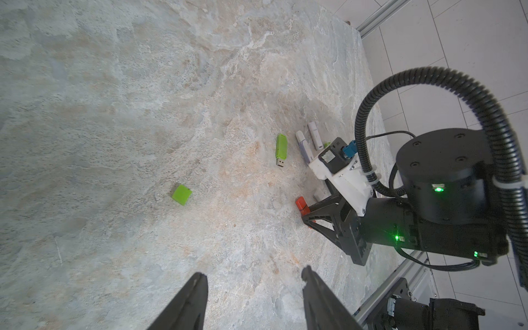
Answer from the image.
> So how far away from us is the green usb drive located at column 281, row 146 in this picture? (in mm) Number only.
312
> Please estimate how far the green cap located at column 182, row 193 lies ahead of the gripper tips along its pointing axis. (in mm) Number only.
115
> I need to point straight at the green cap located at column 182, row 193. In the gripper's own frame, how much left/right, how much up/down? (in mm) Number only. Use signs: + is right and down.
-84, +26
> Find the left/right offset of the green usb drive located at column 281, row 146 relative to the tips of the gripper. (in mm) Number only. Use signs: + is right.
+42
